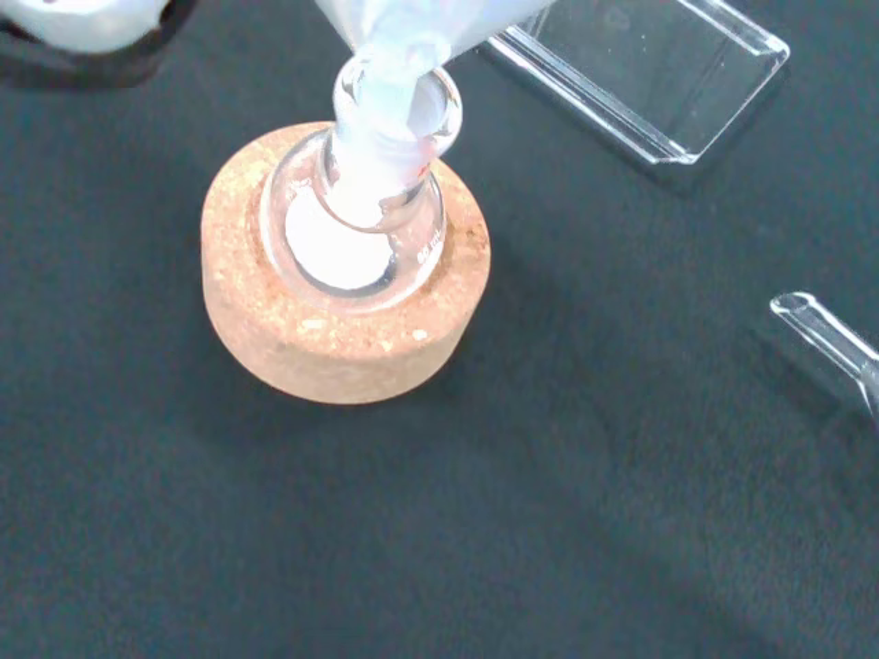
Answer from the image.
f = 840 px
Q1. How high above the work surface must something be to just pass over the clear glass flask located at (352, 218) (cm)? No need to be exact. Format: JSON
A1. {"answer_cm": 9}

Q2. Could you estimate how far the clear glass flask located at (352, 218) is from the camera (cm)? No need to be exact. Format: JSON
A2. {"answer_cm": 21}

